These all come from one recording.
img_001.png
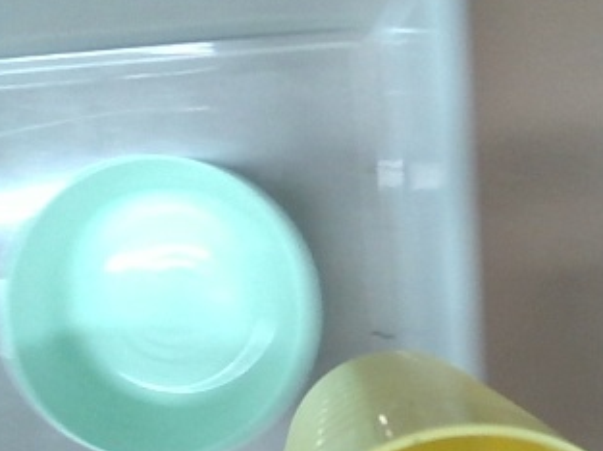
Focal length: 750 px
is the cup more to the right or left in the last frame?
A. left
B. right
A
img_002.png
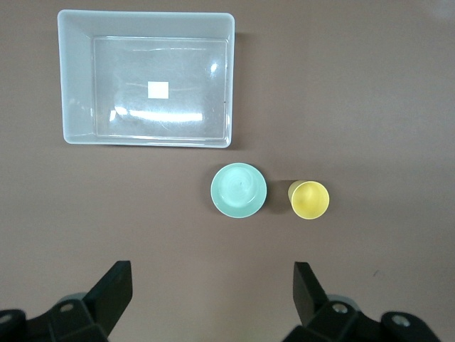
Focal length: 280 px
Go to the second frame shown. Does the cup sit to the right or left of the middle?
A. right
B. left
A
